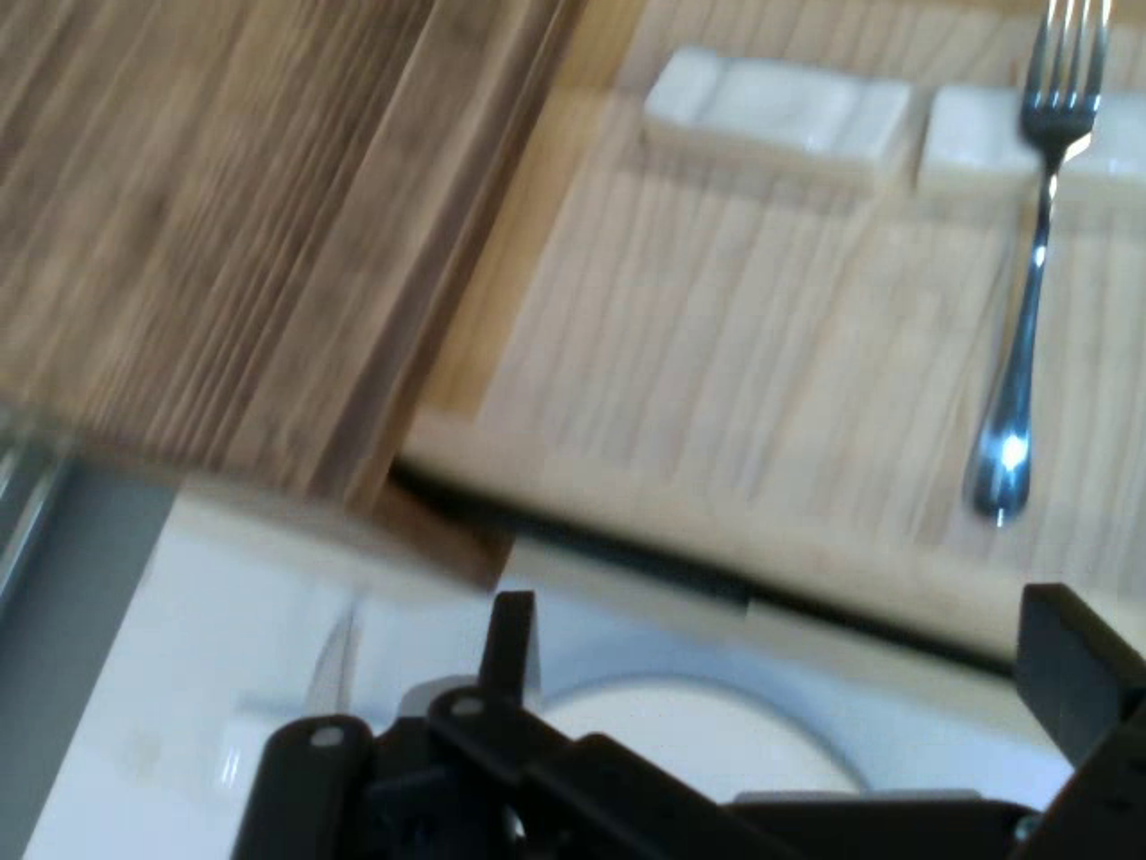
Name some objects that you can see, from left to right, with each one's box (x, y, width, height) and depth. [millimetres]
1. dark brown wooden board: [0, 0, 578, 516], 385 mm
2. silver knife: [304, 595, 56, 122], 463 mm
3. light wooden tray: [403, 0, 743, 656], 429 mm
4. white round plate: [541, 677, 320, 126], 391 mm
5. silver fork: [965, 0, 147, 527], 413 mm

